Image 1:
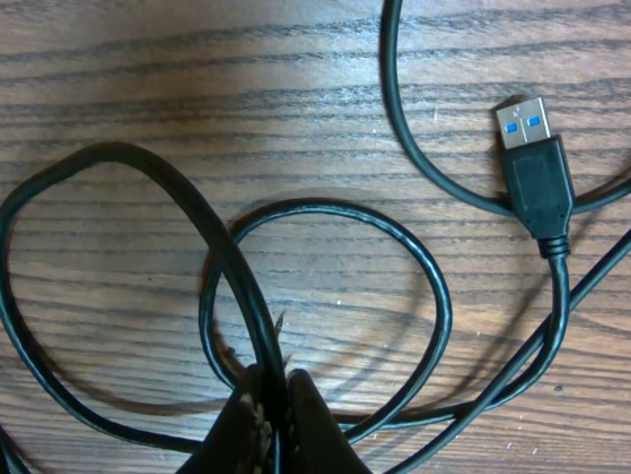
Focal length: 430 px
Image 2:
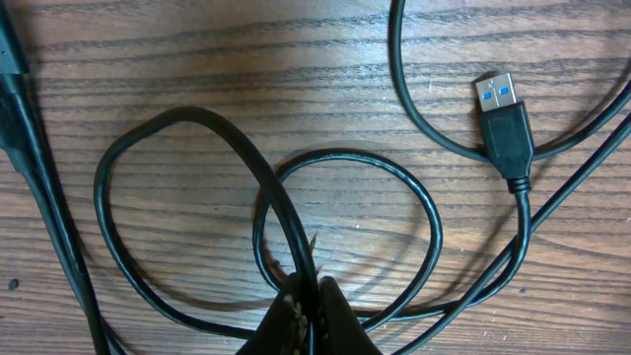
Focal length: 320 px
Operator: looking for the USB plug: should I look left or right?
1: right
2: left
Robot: 1
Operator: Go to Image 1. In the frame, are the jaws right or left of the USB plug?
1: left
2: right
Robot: 1
